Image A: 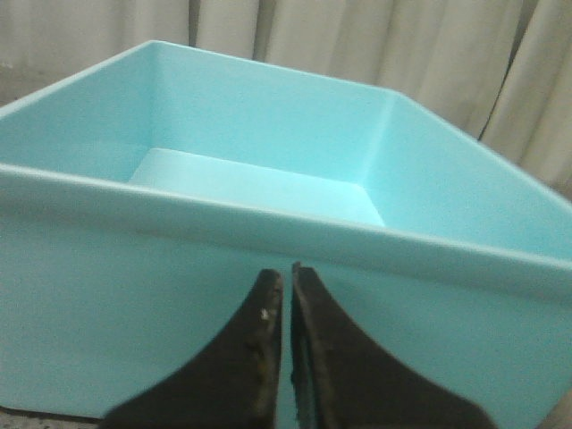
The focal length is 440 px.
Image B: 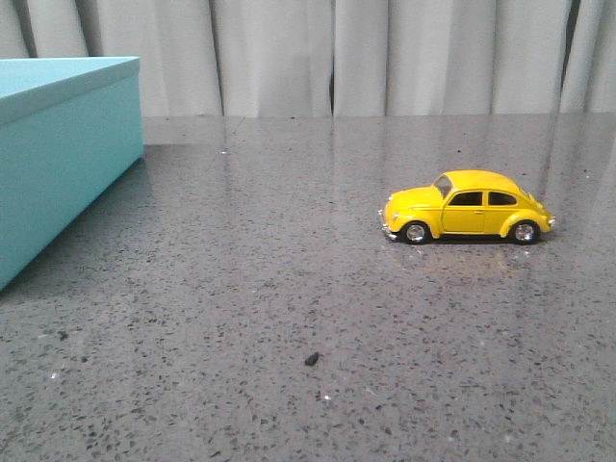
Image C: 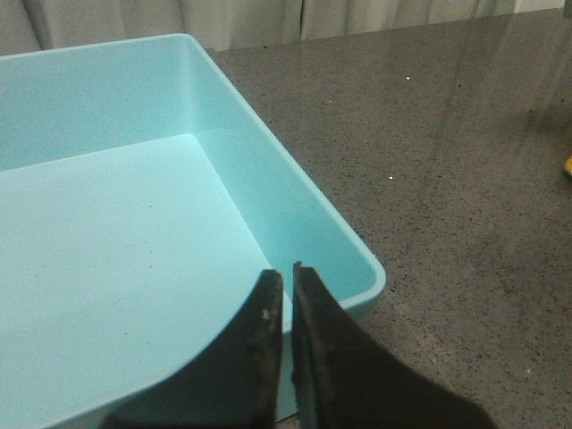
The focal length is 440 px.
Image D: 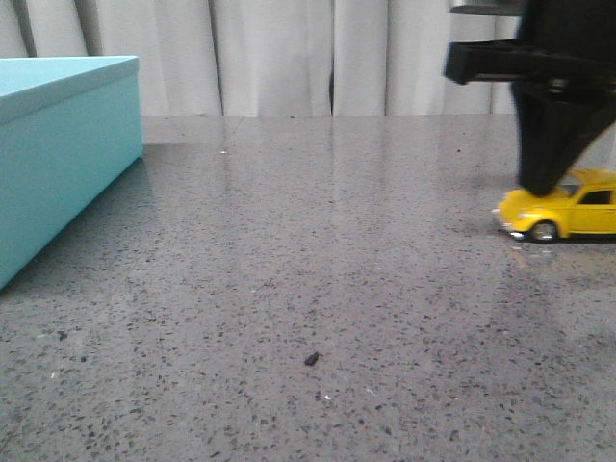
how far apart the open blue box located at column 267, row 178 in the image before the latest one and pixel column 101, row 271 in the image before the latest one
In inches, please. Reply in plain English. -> Going straight from the open blue box located at column 267, row 178 in the image before the latest one to pixel column 101, row 271 in the image before the latest one covers 5.4 inches.
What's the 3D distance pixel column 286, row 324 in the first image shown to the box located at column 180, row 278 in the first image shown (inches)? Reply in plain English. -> The vector from pixel column 286, row 324 in the first image shown to the box located at column 180, row 278 in the first image shown has a length of 1.9 inches.
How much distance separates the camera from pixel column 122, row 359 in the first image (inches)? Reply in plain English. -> Pixel column 122, row 359 in the first image appears at a camera distance of 6.0 inches.
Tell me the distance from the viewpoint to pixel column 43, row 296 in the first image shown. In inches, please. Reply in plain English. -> Along the camera's viewing axis, pixel column 43, row 296 in the first image shown is 5.4 inches out.
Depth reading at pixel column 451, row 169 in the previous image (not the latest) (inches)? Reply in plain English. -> The z-distance from the camera to pixel column 451, row 169 in the previous image (not the latest) is 17.3 inches.
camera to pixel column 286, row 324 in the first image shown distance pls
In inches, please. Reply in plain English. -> By my estimate, pixel column 286, row 324 in the first image shown is 4.0 inches from the camera.
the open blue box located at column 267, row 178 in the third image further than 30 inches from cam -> Nope
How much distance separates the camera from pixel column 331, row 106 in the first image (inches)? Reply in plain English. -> The scene depth at pixel column 331, row 106 in the first image is 16.5 inches.
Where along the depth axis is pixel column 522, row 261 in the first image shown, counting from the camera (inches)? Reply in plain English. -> Relative to the camera, pixel column 522, row 261 in the first image shown sits at a depth of 5.7 inches.
